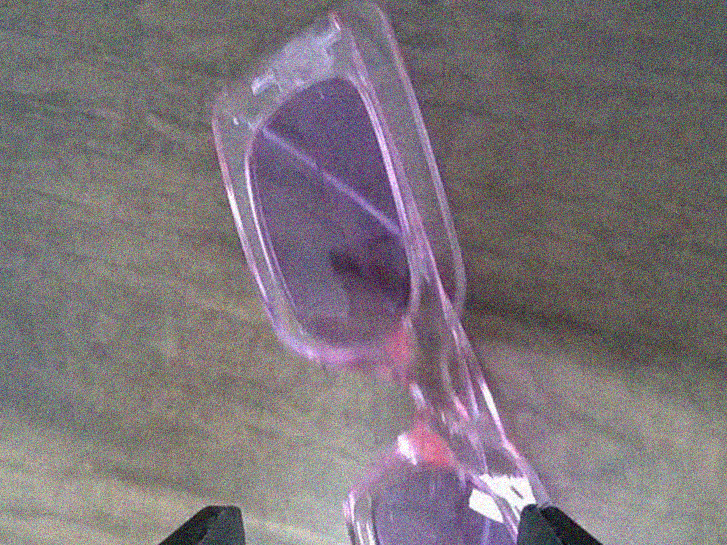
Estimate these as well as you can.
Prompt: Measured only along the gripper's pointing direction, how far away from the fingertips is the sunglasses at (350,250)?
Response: 64 millimeters

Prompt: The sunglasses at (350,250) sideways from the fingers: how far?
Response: left 7 millimeters

